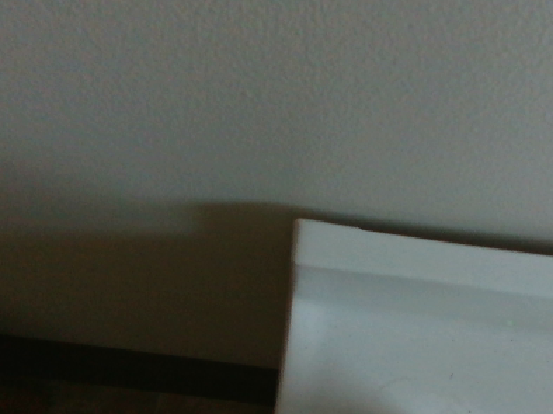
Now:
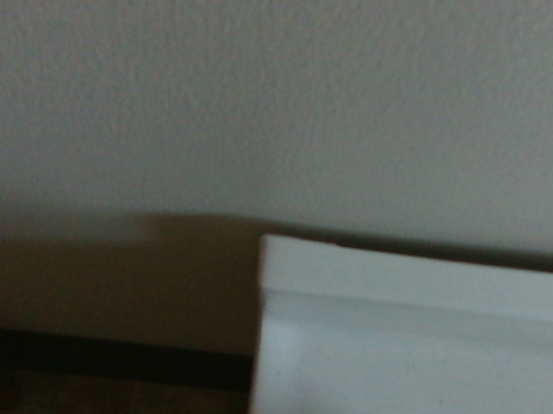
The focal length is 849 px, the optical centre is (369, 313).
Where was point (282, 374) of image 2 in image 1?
[310, 348]
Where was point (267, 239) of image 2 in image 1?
[300, 222]
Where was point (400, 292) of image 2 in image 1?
[416, 270]
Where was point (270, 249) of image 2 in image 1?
[302, 229]
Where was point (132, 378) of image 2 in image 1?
[156, 387]
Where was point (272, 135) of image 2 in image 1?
[312, 121]
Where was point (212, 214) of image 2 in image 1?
[252, 200]
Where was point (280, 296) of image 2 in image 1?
[309, 274]
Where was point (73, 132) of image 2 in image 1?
[144, 120]
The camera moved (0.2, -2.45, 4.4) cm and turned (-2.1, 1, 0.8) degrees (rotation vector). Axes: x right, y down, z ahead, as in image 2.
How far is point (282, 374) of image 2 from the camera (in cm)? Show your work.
Same point in image 1: (310, 348)
Lens distortion: small
With the camera's turn undone = (310, 348) rotated by (2.1, -1, -0.8) degrees = (295, 318)
Disparity in y = 318 - 374 = -56 px
Pixels from centre = 318 - 313 = 5 px
Depth = (focal length · move down - pixels from centre · move ahead) / disparity = (849 · (-2.45) - 5 · 4.4) / (-56) = (-2080.05 - 22) / (-56) = -2102.05 / (-56) = 37.5 cm
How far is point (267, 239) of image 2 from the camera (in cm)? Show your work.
Same point in image 1: (300, 222)
Lens distortion: small
With the camera's turn undone = (300, 222) rotated by (2.1, -1, -0.8) degrees = (283, 191)
Disparity in y = 191 - 239 = -48 px
Pixels from centre = 191 - 313 = -122 px
Depth = (focal length · move down - pixels from centre · move ahead) / disparity = (849 · (-2.45) - (-122) · 4.4) / (-48) = (-2080.05 - (-536.8)) / (-48) = -1543.25 / (-48) = 32.2 cm
